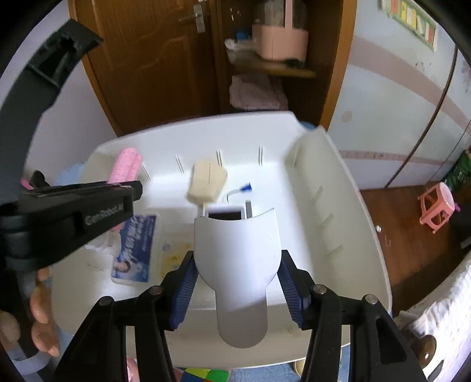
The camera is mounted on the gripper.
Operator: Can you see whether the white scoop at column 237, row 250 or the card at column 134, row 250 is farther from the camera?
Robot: the card
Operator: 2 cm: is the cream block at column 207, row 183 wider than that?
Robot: yes
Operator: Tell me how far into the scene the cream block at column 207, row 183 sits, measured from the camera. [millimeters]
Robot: 218 mm
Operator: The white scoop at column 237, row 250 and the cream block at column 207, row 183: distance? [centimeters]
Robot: 13.9 cm
